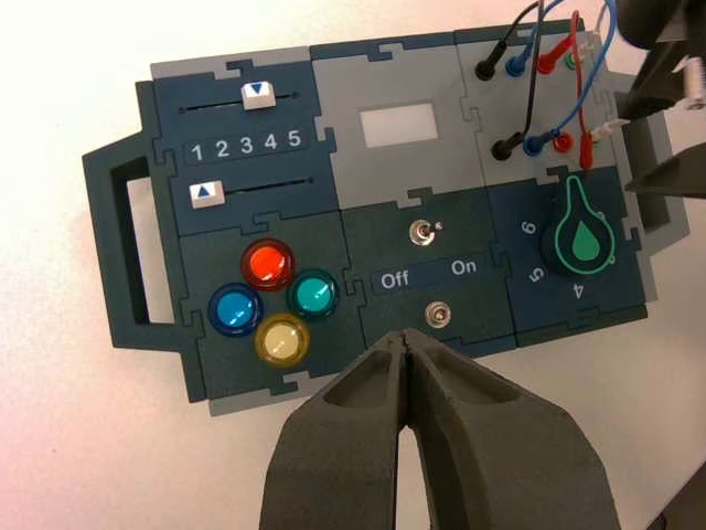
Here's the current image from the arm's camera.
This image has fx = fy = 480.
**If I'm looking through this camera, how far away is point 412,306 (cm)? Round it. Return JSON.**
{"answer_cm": 30}

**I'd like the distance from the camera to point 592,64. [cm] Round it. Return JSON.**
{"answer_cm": 33}

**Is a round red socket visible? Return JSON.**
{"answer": true}

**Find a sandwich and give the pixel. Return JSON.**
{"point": null}

